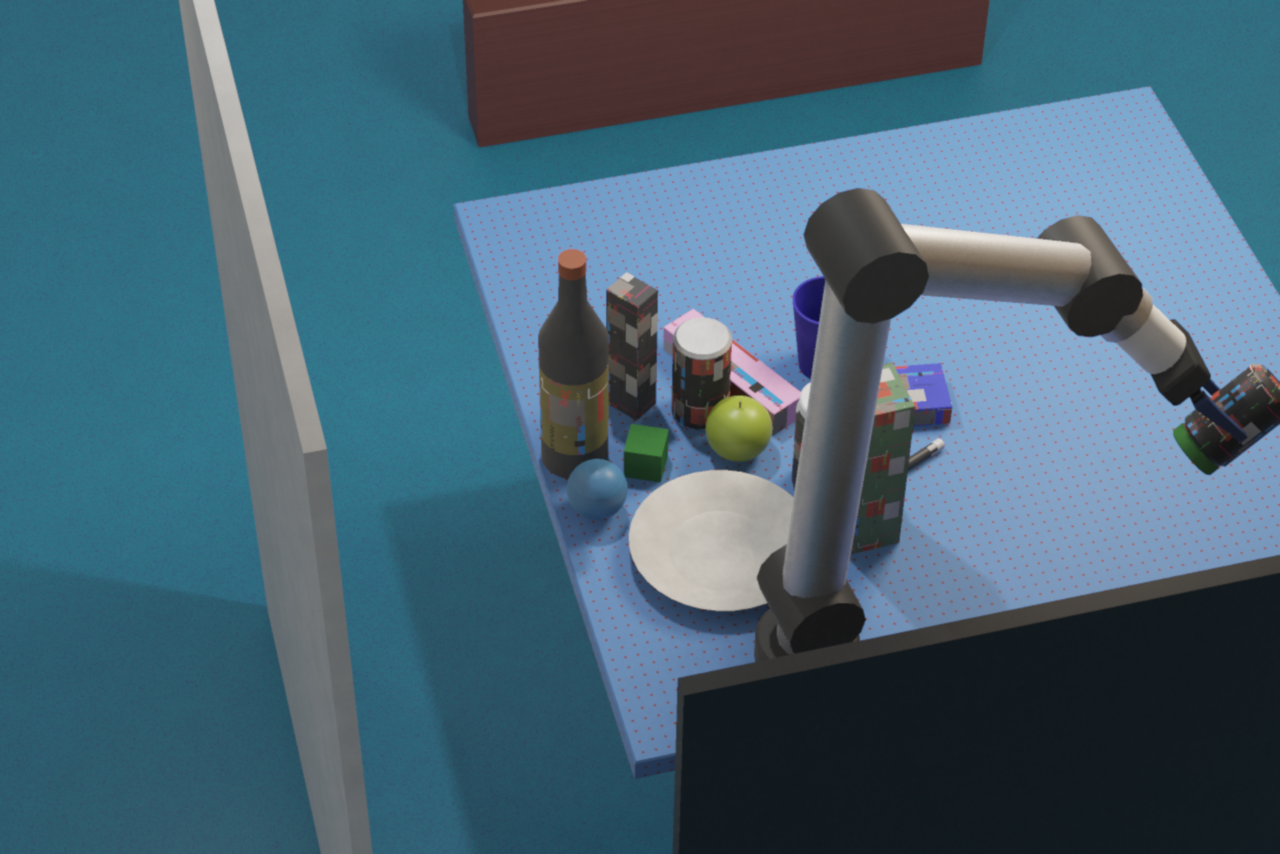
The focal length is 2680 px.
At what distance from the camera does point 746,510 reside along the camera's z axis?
9.699 feet

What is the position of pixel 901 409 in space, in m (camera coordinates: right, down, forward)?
(0.270, -0.018, 2.773)

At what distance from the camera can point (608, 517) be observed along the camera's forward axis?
293.5 centimetres

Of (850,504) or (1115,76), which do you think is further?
(1115,76)

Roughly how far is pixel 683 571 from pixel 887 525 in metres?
0.227

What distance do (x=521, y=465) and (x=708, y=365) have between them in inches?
41.29

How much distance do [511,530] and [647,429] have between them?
93.3cm

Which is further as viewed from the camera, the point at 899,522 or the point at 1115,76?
the point at 1115,76

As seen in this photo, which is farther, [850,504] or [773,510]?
[773,510]

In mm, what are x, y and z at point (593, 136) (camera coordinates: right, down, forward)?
(-78, -487, 4496)

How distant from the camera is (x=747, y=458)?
2.989 m

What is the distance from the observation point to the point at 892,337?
315.4 cm

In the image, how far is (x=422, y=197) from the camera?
438.7 cm

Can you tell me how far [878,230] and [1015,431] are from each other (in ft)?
2.382

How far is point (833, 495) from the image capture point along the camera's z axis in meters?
2.597

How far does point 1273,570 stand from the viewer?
2.439 metres

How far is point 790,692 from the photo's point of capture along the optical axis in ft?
7.785
